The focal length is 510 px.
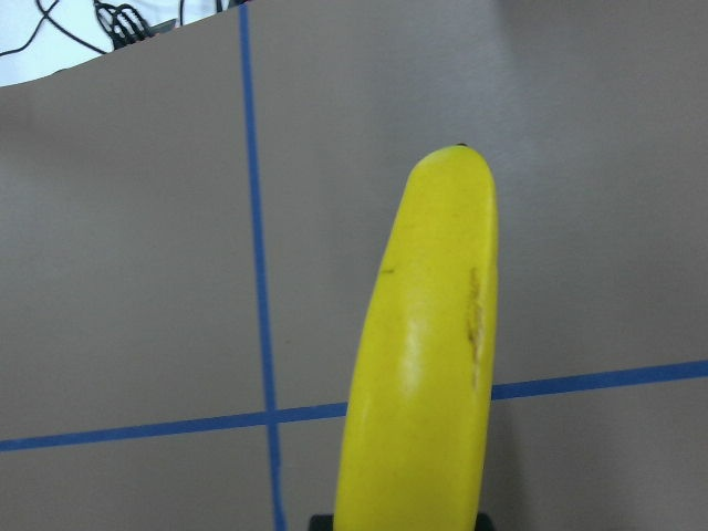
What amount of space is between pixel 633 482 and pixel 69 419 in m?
0.46

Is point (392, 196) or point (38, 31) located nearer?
point (392, 196)

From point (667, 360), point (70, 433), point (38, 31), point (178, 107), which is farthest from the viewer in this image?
point (38, 31)

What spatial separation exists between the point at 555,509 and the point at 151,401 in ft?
1.08

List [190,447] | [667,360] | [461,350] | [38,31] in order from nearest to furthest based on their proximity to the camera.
1. [461,350]
2. [667,360]
3. [190,447]
4. [38,31]

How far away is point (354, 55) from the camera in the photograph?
0.46 metres

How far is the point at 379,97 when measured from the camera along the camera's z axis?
43.8cm

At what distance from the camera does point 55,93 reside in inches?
22.45

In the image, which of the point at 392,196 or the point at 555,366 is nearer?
the point at 555,366

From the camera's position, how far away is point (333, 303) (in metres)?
0.41

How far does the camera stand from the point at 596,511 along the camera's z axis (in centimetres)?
32.2

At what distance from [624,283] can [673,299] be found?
30mm

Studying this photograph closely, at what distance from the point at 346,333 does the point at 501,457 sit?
0.465ft

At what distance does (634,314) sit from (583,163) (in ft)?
0.37

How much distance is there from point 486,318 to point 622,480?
252 mm

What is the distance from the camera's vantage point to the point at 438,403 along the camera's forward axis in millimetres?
131

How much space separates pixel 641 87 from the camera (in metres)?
0.37

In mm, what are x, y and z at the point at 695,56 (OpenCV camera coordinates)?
(245, -149, 365)

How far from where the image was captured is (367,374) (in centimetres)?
14.2

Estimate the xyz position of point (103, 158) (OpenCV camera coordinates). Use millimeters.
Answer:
(-259, -108, 526)

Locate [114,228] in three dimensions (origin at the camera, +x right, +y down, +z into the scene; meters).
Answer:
(-0.235, -0.035, 0.500)

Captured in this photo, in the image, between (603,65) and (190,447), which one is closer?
(603,65)

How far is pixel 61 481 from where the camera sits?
45.5cm
